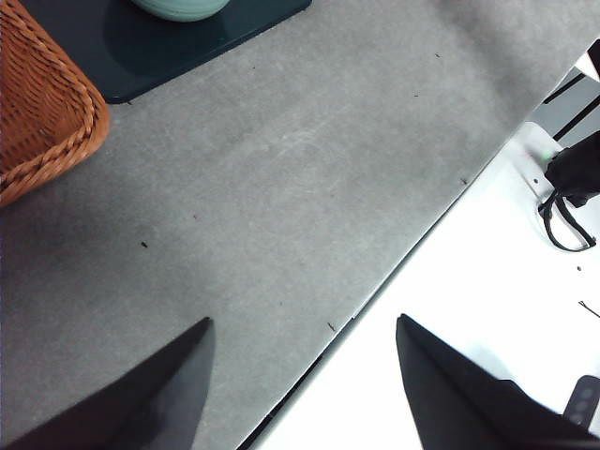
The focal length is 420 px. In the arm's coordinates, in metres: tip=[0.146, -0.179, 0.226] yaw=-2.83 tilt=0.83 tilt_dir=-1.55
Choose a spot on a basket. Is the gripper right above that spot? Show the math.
Basket: at (42, 112)
Where the gripper would land: (223, 382)
Offset right in the image ≈ -0.144 m
Offset up in the image ≈ 0.175 m
Image right, in the arm's axes = (cos(yaw), sin(yaw)) = (cos(-2.83), sin(-2.83)) = (-0.952, -0.307)
Image up, in the arm's axes = (-sin(yaw), cos(yaw)) = (0.307, -0.952)
Move = offset right · image right + offset up · image up = -0.144 · (-0.952, -0.307) + 0.175 · (0.307, -0.952) = (0.191, -0.122) m
New position = tip + move = (0.146, -0.179) + (0.191, -0.122) = (0.337, -0.301) m
Distance to move = √(0.191² + (-0.122)²) = 0.227 m
Lined up (within 0.02 m)? 0.227 ≥ 0.02, so no
